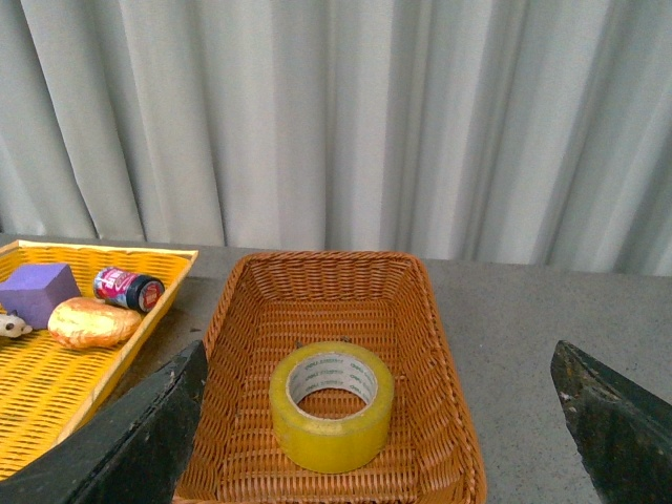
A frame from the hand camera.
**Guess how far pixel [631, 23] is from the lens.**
about 53.2cm

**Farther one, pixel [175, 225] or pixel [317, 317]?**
pixel [175, 225]

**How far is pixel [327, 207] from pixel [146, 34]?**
about 34.5cm

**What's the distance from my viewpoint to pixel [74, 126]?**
about 60.4cm

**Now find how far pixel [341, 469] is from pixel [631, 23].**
about 63.4cm

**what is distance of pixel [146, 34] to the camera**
about 53.1cm

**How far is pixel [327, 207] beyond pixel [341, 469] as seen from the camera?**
about 34.2cm

